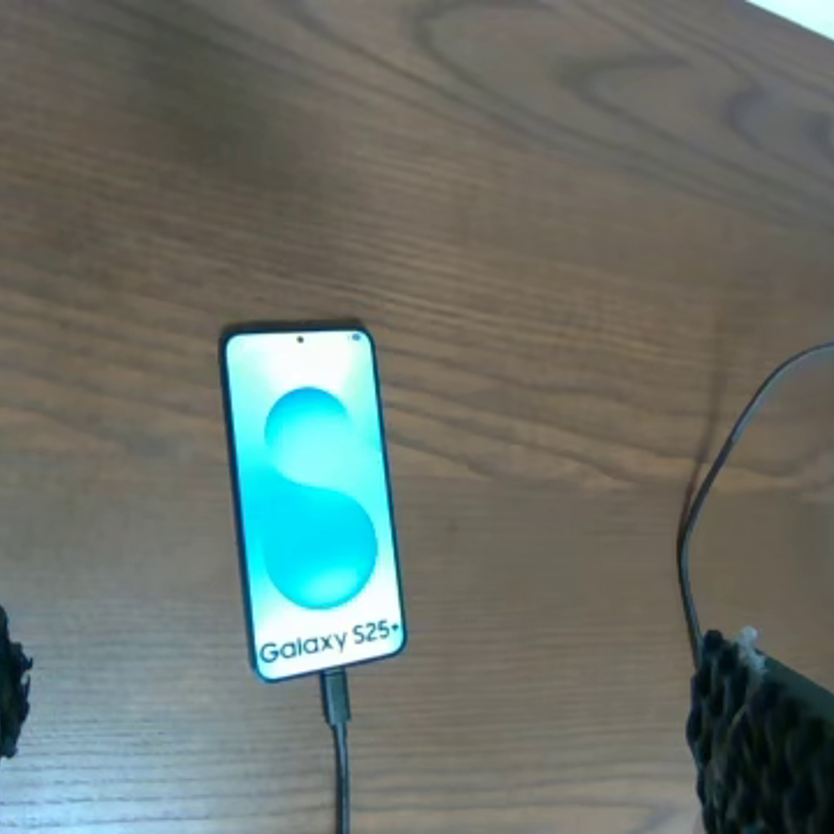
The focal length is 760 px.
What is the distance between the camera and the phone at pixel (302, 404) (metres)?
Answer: 0.347 metres
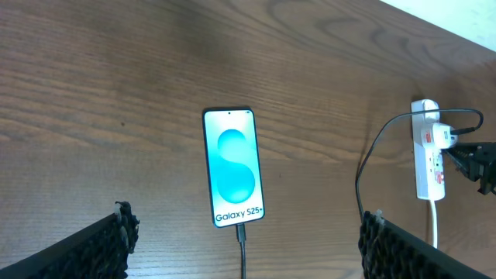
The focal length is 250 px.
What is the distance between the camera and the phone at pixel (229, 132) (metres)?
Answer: 0.347 metres
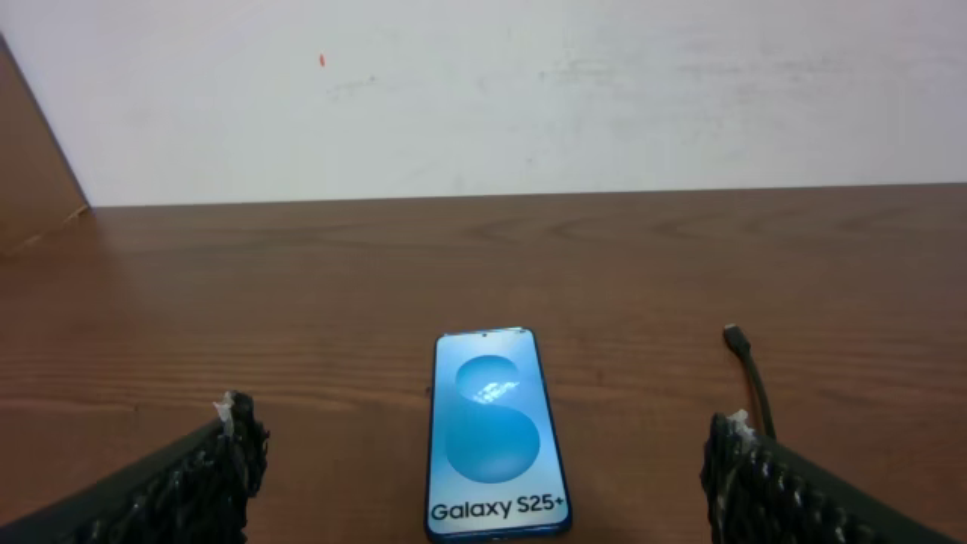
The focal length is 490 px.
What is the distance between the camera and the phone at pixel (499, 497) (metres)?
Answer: 0.255 metres
